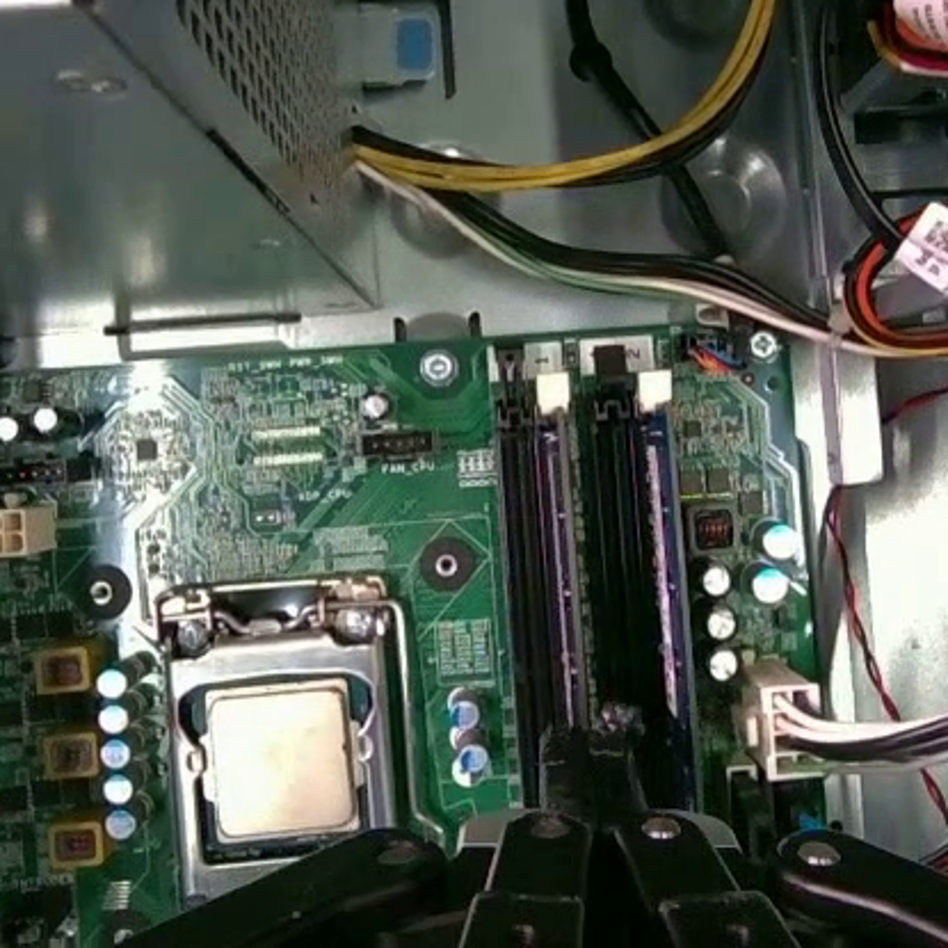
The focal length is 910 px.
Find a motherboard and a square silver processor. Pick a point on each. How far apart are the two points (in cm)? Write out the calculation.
Motherboard: at (161, 627), depth ≈ 19.3 cm
Square silver processor: at (284, 775), depth ≈ 19.1 cm
Gap in the image plane ≈ 4.1 cm
Depth gap = 19.3 − 19.1 = 0.2 cm
Distance = √(gap in the image plane² + depth gap²) = √(4.1² + 0.2²) = 4.1 cm
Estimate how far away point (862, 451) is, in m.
0.210
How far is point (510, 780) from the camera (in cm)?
19.9
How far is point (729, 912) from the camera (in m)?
0.086
